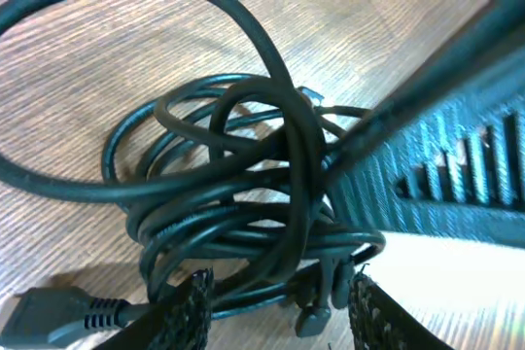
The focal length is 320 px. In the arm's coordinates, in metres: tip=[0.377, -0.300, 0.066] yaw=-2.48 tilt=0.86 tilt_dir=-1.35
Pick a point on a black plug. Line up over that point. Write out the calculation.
Black plug: at (58, 315)
Spot straight below the gripper: (282, 287)
Error right in the image ≈ -0.063 m
Error up in the image ≈ -0.012 m
Image right, in the arm's axes = (cos(yaw), sin(yaw)) = (cos(-2.48), sin(-2.48)) = (-0.789, -0.614)
Image up, in the arm's axes = (-sin(yaw), cos(yaw)) = (0.614, -0.789)
Move = error right × image right + error up × image up = -0.063 × (-0.789, -0.614) + (-0.012) × (0.614, -0.789) = (0.042, 0.048) m
Goal = tip + move = (0.377, -0.300) + (0.042, 0.048) = (0.419, -0.252) m
Length of the move = √(0.042² + 0.048²) = 0.064 m
Lined up before moving (within 0.02 m)? 0.064 ≥ 0.02, so no
